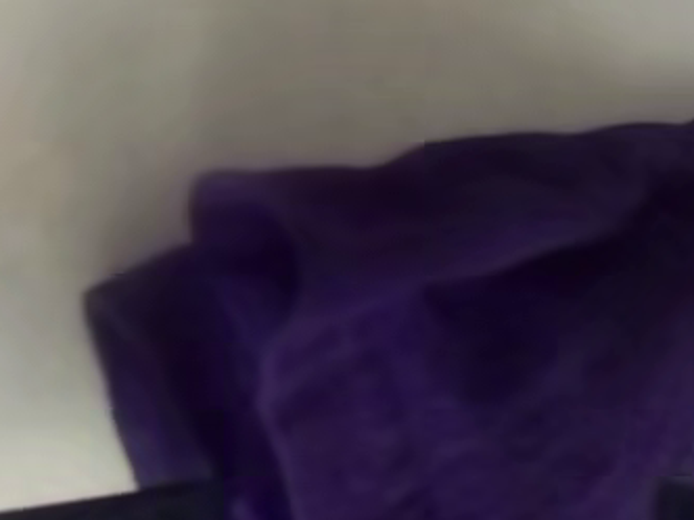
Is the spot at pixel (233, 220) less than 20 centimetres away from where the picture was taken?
yes

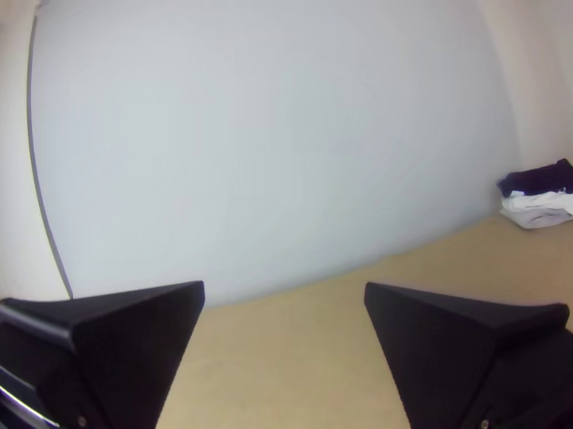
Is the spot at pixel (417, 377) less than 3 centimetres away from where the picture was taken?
no

